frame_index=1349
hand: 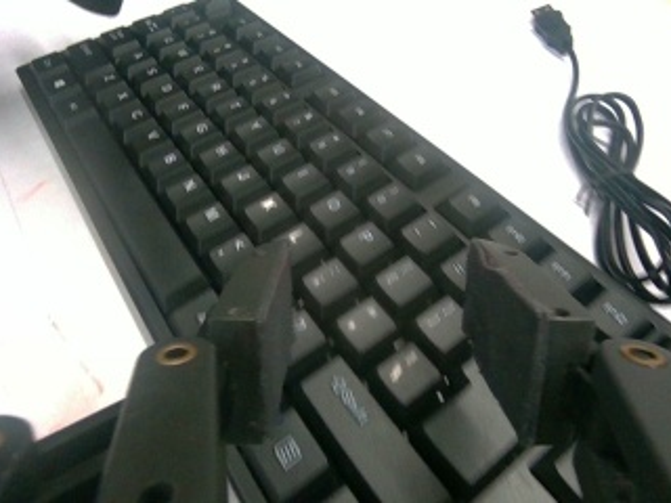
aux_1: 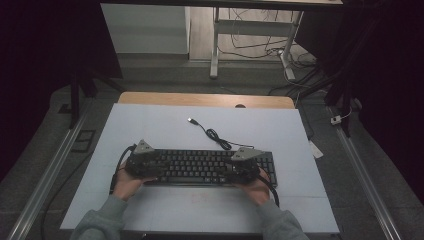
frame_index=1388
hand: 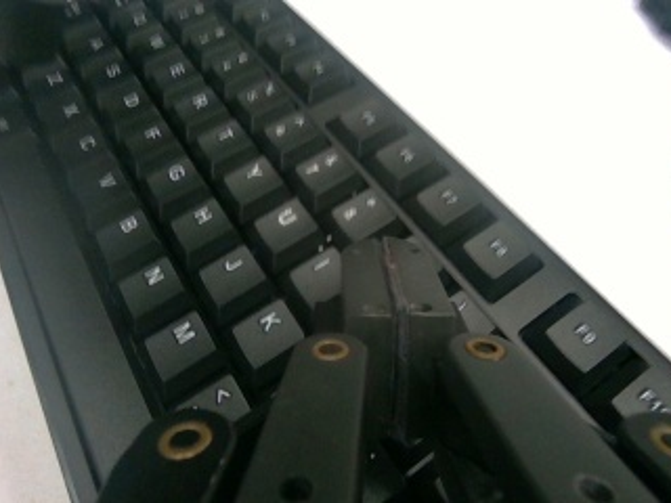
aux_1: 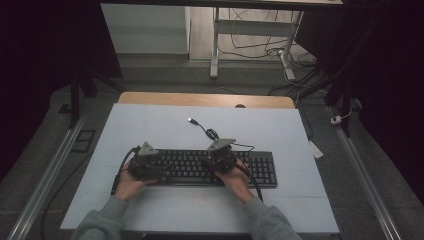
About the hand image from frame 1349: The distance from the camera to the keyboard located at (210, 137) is 19 cm.
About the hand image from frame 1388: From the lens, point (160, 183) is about 13 cm away.
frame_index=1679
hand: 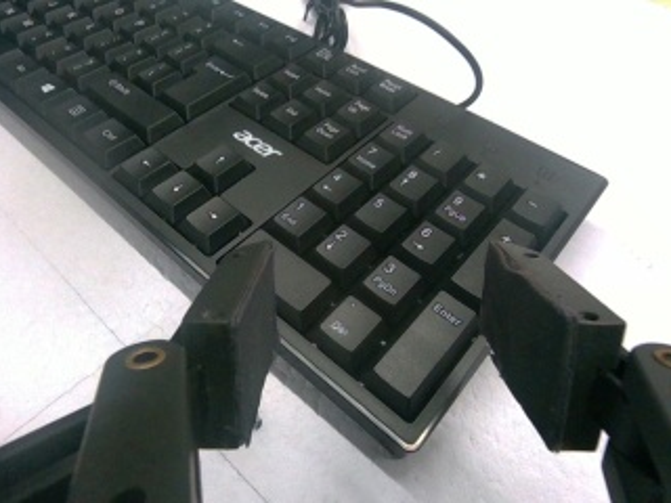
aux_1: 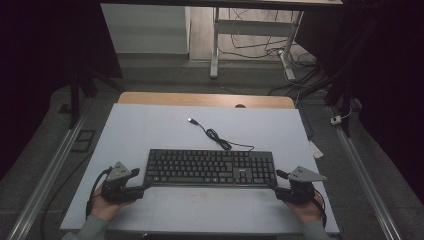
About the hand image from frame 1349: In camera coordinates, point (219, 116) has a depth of 20 cm.
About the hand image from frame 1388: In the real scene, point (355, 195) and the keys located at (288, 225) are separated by 2 cm, point to point.
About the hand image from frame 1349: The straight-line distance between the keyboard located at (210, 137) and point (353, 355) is 11 cm.
